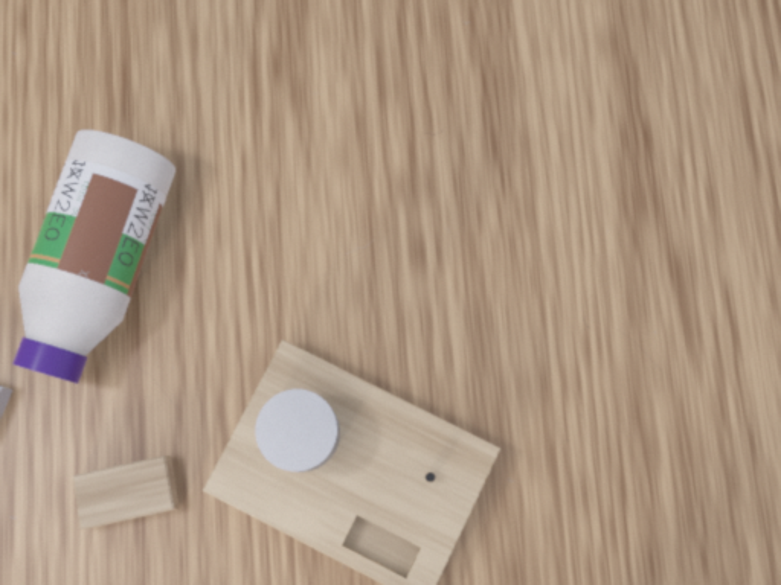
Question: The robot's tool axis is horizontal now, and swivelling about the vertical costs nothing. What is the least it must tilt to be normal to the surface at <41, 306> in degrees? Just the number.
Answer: 60

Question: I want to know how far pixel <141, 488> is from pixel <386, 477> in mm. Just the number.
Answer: 113

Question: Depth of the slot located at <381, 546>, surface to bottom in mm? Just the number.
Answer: 10

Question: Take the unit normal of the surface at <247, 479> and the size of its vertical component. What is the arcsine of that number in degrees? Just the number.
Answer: 90

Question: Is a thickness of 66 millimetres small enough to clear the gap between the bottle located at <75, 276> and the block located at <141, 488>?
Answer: no

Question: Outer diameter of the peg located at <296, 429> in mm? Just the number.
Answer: 35

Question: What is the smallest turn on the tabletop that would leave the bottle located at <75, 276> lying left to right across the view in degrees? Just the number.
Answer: 74

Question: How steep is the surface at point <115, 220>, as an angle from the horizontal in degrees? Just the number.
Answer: 34

